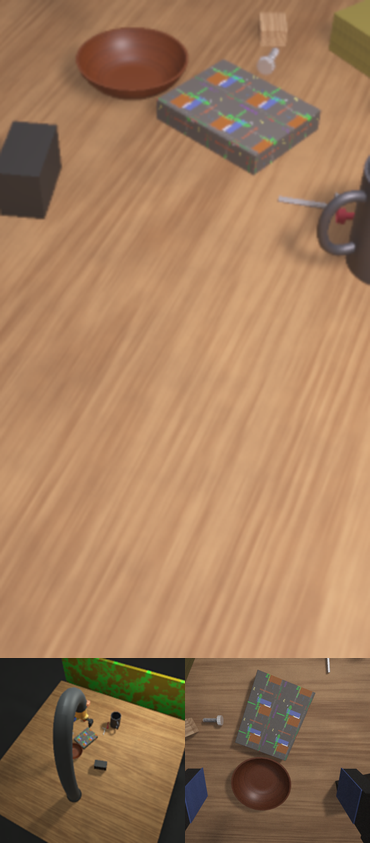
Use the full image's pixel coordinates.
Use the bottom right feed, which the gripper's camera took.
How much distance separates the camera from the bolt at 218,720?
Roughly 29.3 centimetres.
How much distance separates the camera from the box at 273,715?
Roughly 28.4 centimetres.
How much distance separates the camera from the bowl at 261,783?
Roughly 35.0 centimetres.
How much distance separates the camera from the spot at 216,704?
Roughly 30.2 centimetres.
How much distance separates the camera from the spot at 242,756?
Roughly 33.5 centimetres.
